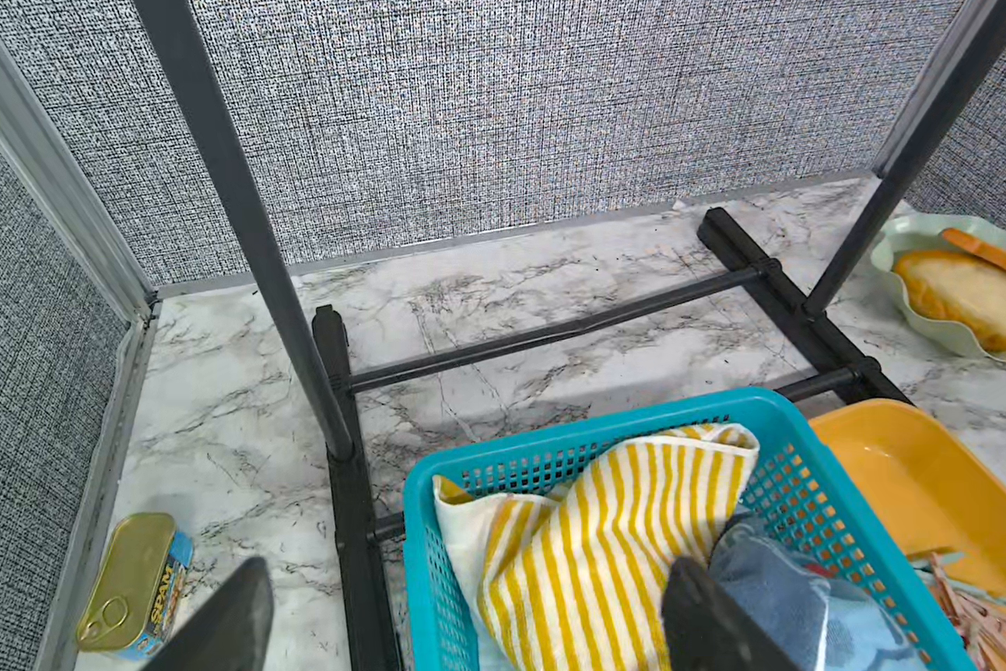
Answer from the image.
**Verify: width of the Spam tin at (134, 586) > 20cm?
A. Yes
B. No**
B. No

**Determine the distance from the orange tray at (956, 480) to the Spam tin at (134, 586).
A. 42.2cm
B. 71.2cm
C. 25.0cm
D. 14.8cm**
B. 71.2cm

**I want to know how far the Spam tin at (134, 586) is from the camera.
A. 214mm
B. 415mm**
B. 415mm

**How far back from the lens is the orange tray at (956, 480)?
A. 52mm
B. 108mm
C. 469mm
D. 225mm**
C. 469mm

